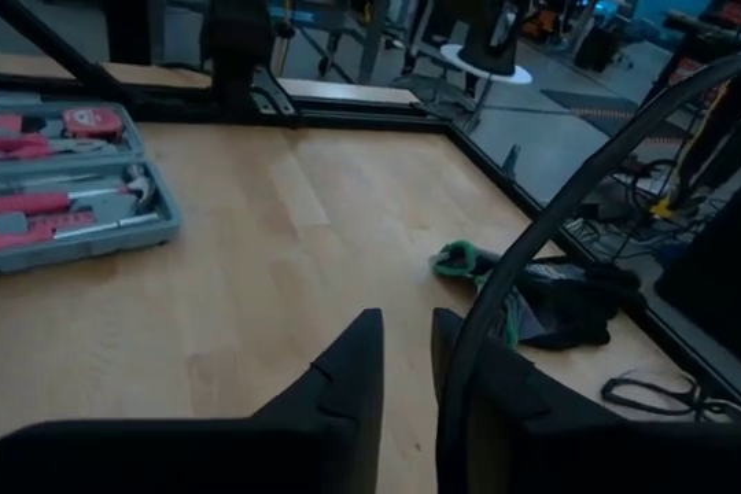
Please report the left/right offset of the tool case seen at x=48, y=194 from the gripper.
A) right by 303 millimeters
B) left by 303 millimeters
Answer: B) left by 303 millimeters
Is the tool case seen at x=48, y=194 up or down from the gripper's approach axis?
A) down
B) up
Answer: A) down
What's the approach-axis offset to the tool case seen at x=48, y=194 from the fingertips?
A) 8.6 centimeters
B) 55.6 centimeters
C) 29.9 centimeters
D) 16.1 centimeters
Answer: C) 29.9 centimeters
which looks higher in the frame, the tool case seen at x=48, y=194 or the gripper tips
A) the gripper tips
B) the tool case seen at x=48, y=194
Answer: B) the tool case seen at x=48, y=194
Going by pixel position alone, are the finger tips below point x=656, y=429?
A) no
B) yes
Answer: A) no
